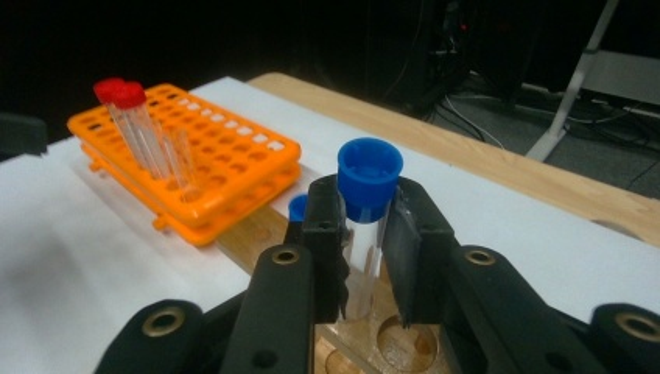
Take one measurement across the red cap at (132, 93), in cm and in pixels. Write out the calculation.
Real size ≈ 2.0 cm
Endpoints: (114, 103), (142, 89)
Size in pixels = √((142 − 114)² + (103 − 89)²) = 31 px
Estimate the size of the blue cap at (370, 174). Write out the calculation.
Real size ≈ 2.1 cm
Endpoints: (370, 139), (370, 222)
Size in pixels = 222 − 139 = 83 px
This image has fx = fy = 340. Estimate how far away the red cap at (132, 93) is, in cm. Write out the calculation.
Depth = focal length × real size ÷ size in pixels = 340 × 2.0 ÷ 31 = 21.9 cm
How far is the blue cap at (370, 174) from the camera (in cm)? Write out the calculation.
Depth = focal length × real size ÷ size in pixels = 340 × 2.1 ÷ 83 = 8.6 cm
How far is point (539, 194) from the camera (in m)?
0.347
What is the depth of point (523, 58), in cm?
137.2
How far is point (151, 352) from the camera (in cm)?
5.0
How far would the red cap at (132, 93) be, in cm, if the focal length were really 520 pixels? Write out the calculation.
Depth = focal length × real size ÷ size in pixels = 520 × 2.0 ÷ 31 = 33.5 cm
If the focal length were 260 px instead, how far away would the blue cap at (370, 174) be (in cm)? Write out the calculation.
Depth = focal length × real size ÷ size in pixels = 260 × 2.1 ÷ 83 = 6.6 cm
